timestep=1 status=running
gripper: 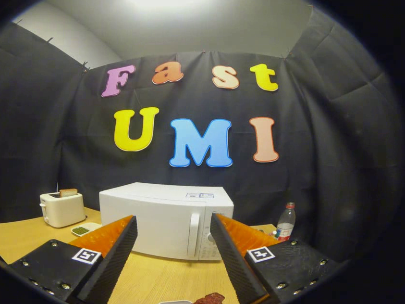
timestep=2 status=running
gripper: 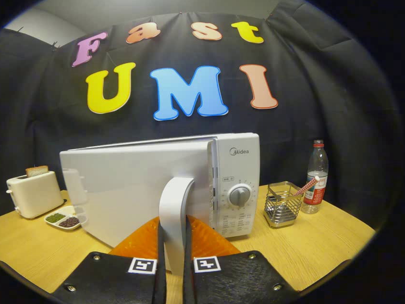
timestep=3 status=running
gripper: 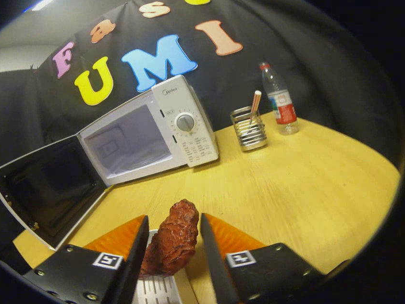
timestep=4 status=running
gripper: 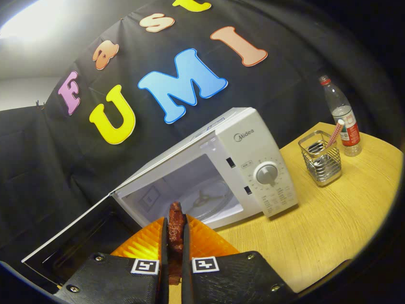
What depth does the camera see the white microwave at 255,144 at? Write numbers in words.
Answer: Twenty-four centimetres
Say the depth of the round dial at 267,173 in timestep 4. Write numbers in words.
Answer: Twenty-five centimetres
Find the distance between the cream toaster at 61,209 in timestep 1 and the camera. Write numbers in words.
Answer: Forty-one centimetres
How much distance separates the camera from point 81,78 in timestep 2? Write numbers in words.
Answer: Sixty-two centimetres
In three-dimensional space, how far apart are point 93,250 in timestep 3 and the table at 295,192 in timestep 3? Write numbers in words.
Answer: Twenty-five centimetres
